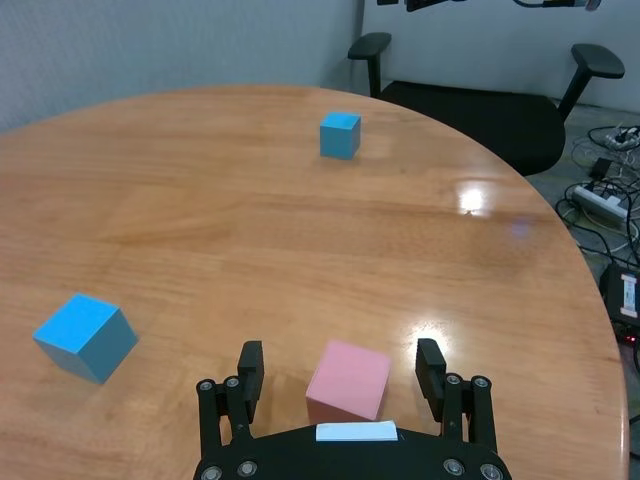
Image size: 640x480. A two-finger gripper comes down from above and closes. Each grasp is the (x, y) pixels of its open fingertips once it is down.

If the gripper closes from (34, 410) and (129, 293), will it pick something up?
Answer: Yes

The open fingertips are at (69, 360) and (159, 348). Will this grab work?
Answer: No

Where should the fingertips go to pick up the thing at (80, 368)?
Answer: [[59, 391], [126, 309]]

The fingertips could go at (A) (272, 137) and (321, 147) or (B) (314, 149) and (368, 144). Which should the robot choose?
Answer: B

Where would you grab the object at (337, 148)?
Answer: [[314, 139], [367, 147]]

